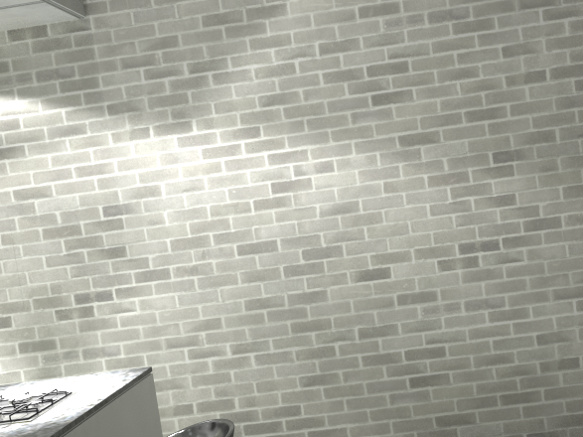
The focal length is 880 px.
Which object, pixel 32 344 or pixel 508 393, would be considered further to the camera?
pixel 32 344

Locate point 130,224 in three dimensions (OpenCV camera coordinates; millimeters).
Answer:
(-997, 44, 5603)

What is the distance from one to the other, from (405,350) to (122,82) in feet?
7.85

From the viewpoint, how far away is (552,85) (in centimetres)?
519

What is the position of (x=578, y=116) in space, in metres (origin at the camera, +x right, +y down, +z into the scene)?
(1.71, -0.61, 5.17)

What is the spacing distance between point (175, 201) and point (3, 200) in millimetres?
1092

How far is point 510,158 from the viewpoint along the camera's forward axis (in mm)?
5242

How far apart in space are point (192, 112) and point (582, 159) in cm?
239

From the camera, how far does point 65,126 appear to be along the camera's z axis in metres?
5.64

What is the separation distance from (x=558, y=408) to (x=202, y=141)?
2.74m

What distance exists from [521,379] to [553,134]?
1.51 meters

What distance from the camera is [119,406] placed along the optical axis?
13.3 ft

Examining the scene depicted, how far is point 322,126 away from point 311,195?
42cm

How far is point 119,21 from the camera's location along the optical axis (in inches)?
219

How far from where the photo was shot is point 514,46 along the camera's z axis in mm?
5213

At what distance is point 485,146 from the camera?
526 centimetres

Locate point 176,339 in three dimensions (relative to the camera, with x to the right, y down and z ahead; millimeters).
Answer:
(-722, 761, 5590)

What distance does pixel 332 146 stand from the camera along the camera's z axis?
540 cm

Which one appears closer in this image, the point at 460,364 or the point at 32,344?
the point at 460,364

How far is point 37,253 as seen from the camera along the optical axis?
570 cm
